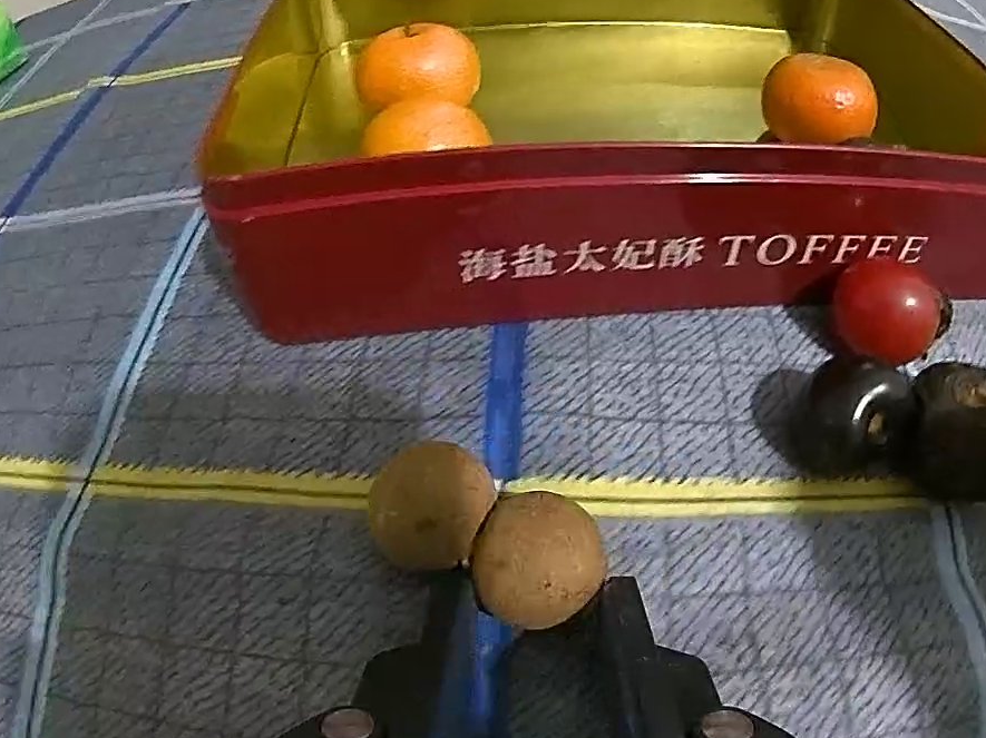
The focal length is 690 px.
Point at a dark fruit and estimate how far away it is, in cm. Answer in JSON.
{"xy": [984, 430], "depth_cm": 12.5}
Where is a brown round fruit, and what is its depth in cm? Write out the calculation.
Location: (538, 556)
Edge pixels: (503, 622), (572, 502)
Size in the image = sqrt((572 - 503)^2 + (622 - 502)^2) = 138 px
Real size ≈ 2.5 cm
Depth = focal length * real size / size in the image = 690 * 2.5 / 138 = 12.5 cm
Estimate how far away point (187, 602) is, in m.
0.130
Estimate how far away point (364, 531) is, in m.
0.140
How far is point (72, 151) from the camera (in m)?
0.235
